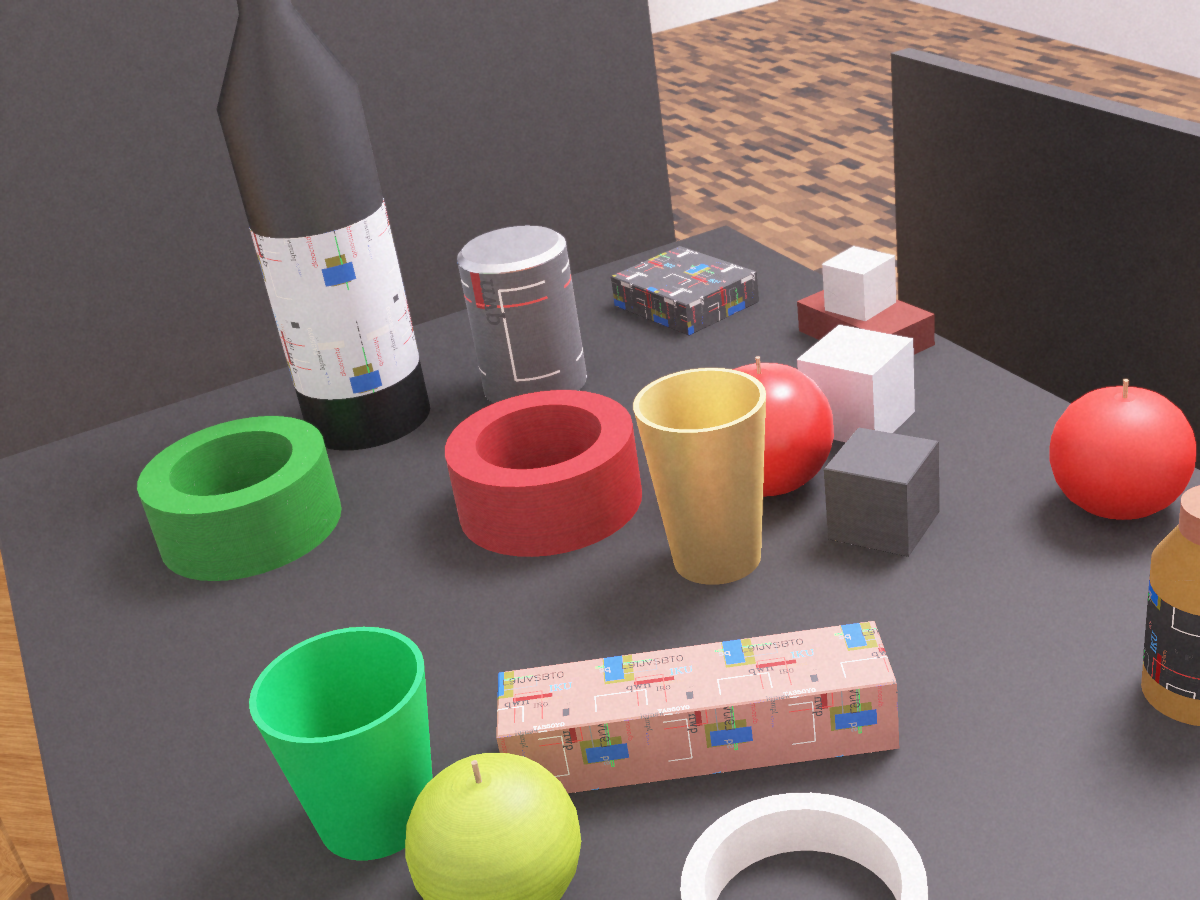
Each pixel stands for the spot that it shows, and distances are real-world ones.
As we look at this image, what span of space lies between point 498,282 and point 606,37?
40.9 centimetres

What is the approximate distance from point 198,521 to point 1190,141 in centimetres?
70.4

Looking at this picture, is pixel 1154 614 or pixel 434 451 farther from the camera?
pixel 434 451

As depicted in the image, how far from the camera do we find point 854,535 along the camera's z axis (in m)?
0.754

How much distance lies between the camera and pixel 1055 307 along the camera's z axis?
1.128 metres

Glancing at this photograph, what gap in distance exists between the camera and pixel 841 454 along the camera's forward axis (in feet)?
2.468

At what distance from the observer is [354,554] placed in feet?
2.691

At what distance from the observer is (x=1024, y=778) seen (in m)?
0.593

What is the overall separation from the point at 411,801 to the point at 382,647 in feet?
0.227

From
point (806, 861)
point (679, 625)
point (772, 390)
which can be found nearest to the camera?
point (806, 861)

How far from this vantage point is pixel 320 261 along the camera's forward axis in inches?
34.01

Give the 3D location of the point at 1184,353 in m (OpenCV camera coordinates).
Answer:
(0.433, -0.072, 1.015)

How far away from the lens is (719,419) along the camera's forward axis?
751 mm

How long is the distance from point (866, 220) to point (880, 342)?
2834 mm

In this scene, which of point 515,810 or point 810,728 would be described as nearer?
point 515,810

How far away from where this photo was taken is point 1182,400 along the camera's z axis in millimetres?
1033

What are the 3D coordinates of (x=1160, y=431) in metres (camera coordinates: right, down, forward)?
(0.289, -0.010, 0.706)
